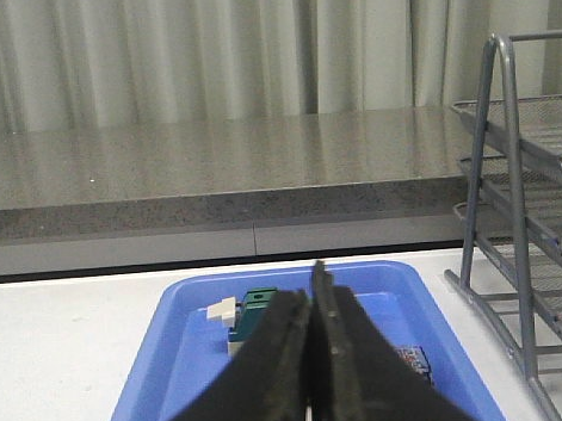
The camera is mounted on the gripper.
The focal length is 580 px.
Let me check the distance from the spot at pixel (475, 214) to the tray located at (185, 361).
305 millimetres

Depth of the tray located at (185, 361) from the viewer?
534 millimetres

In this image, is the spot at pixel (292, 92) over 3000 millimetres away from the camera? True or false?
false

